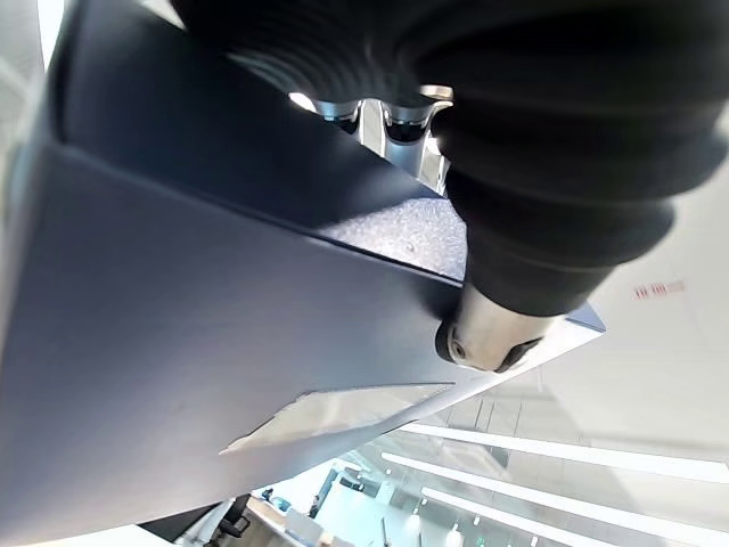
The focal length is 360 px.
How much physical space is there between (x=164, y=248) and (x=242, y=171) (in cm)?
1.9

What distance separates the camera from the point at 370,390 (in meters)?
0.15

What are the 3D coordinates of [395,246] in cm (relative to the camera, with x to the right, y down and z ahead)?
(0.6, -1.2, 8.9)

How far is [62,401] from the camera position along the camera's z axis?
0.273ft

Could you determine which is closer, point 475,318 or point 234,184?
point 234,184

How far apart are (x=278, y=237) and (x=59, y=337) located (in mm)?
47

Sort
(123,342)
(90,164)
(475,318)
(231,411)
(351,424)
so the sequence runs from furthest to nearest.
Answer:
(351,424) > (231,411) > (475,318) > (123,342) > (90,164)

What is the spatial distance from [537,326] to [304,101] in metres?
0.09

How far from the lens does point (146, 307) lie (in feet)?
0.23

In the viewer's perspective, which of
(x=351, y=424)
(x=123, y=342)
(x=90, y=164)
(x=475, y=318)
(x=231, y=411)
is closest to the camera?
(x=90, y=164)

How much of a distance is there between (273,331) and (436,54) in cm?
6.8

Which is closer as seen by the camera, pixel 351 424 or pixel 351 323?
pixel 351 323

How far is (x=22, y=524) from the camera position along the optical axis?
0.12m

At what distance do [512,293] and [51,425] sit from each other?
0.12 metres

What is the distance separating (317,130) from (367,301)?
0.04m

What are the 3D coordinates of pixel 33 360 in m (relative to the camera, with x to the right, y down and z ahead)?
(-0.068, 0.013, 0.072)

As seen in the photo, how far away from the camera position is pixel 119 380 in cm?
8.4

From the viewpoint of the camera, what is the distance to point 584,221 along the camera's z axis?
63 millimetres

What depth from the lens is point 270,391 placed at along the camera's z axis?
0.385ft

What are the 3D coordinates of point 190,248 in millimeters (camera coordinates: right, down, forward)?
(-32, -8, 63)

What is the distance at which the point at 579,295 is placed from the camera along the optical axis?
7.8 centimetres

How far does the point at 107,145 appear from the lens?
0.05 meters
